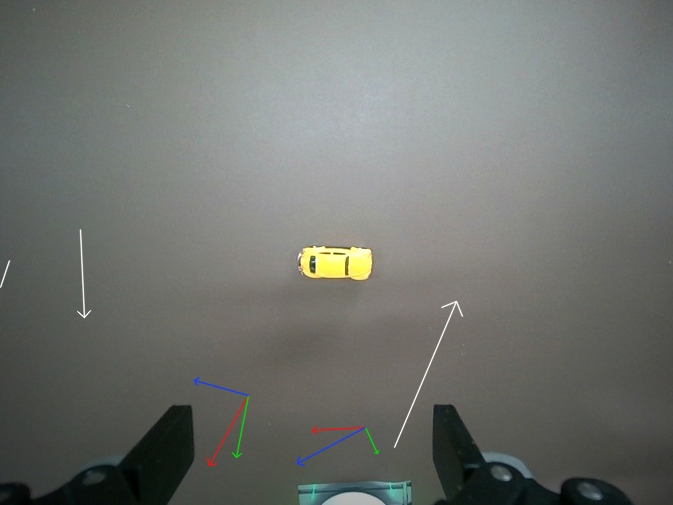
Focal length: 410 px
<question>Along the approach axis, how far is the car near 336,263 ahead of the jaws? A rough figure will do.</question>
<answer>43 cm</answer>
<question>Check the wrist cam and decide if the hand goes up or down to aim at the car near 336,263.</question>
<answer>up</answer>
